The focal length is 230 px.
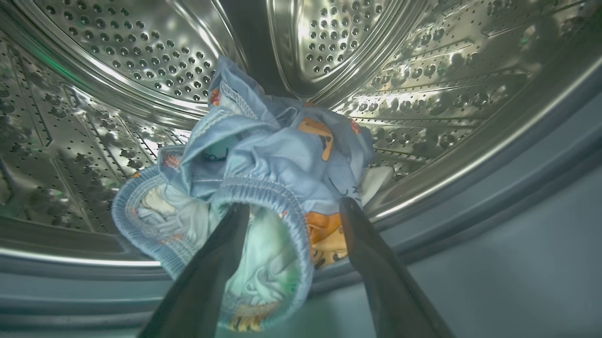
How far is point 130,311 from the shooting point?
0.11 metres

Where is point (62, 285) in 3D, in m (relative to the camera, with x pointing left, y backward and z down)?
(0.118, -0.107, 0.060)

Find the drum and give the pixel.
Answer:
(141, 46)

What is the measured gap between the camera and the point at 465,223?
3.88 inches

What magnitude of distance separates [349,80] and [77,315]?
0.36 meters

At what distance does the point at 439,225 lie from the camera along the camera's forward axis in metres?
0.11

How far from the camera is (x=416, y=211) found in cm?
11.7

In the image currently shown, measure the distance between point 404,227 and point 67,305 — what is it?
168 millimetres

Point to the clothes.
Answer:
(263,155)

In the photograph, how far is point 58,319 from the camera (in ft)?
0.32

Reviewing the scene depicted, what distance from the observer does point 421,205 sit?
117mm

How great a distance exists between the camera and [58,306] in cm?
10.1

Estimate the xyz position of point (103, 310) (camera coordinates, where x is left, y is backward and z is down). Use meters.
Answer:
(0.097, -0.108, 0.071)

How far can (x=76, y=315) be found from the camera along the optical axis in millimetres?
102
